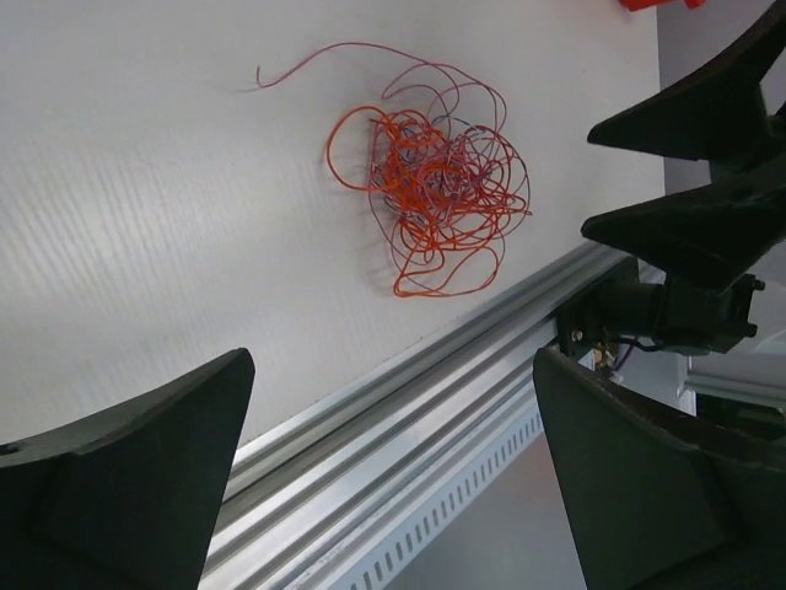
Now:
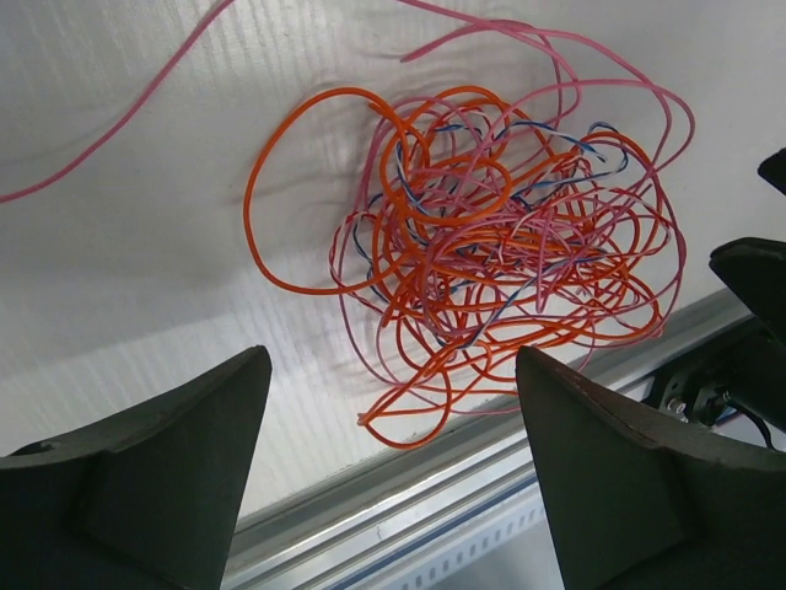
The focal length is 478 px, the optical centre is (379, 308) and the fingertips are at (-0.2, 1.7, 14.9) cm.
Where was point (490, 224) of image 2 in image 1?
[438, 155]
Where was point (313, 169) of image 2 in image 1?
[353, 148]
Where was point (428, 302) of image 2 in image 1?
[417, 202]
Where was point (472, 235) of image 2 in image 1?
[430, 165]
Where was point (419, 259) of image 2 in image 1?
[409, 177]
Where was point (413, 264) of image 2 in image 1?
[406, 181]
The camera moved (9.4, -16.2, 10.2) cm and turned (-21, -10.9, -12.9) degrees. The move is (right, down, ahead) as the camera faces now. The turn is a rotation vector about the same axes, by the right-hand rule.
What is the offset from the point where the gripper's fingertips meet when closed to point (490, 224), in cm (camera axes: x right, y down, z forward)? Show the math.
Same point in image 1: (438, 155)
Lens distortion: small
With the camera's turn undone = (438, 155) rotated by (21, 10.9, 12.9) degrees = (625, -55)
Parallax in y = -55 - 224 = -279 px
Pixels from centre = -55 - 308 = -363 px
Depth = (focal length * move down - pixels from centre * move ahead) / parallax = (478 * (-16.2) - (-363) * 10.2) / (-279) = (-7743.6 - (-3702.6)) / (-279) = -4041 / (-279) = 14.5 cm
Right of the camera = (x - centre x) * depth / focal length = (490 - 379) * 14.5 / 478 = 3.4 cm
Down from the camera = (y - centre y) * depth / focal length = (224 - 308) * 14.5 / 478 = -2.5 cm
Offset = (right, down, depth) - fingertips = (3.4, -2.5, 14.5) - (-0.2, 1.7, 14.9) = (3.6, -4.2, -0.4) cm
If I closed now, would that point be between the fingertips? no
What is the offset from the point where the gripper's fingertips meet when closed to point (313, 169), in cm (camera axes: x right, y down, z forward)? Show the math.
Same point in image 1: (353, 148)
Lens distortion: small
With the camera's turn undone = (353, 148) rotated by (21, 10.9, 12.9) degrees = (518, -81)
Parallax in y = -81 - 169 = -250 px
Pixels from centre = -81 - 308 = -389 px
Depth = (focal length * move down - pixels from centre * move ahead) / parallax = (478 * (-16.2) - (-389) * 10.2) / (-250) = (-7743.6 - (-3967.8)) / (-250) = -3775.8 / (-250) = 15.1 cm
Right of the camera = (x - centre x) * depth / focal length = (313 - 379) * 15.1 / 478 = -2.1 cm
Down from the camera = (y - centre y) * depth / focal length = (169 - 308) * 15.1 / 478 = -4.4 cm
Offset = (right, down, depth) - fingertips = (-2.1, -4.4, 15.1) - (-0.2, 1.7, 14.9) = (-1.9, -6.1, 0.2) cm
If I closed now, would that point be between the fingertips? no
